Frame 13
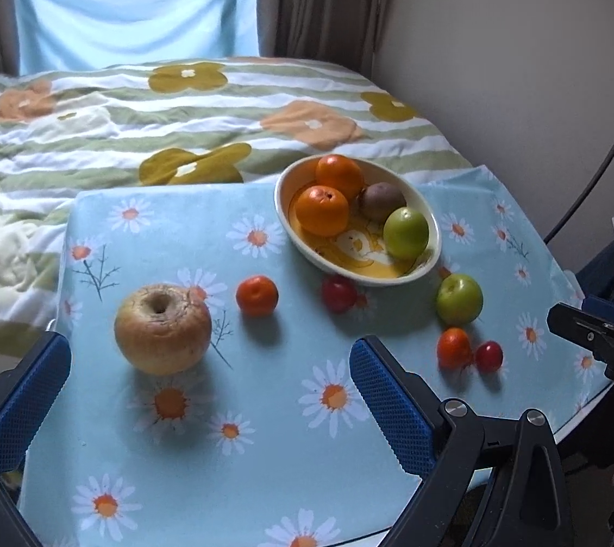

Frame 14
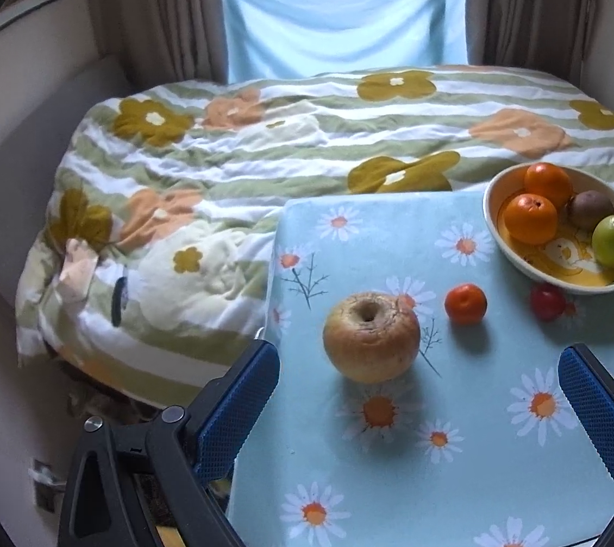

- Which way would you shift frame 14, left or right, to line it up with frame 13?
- Left.
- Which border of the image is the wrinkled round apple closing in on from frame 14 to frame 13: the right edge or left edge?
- Left edge.
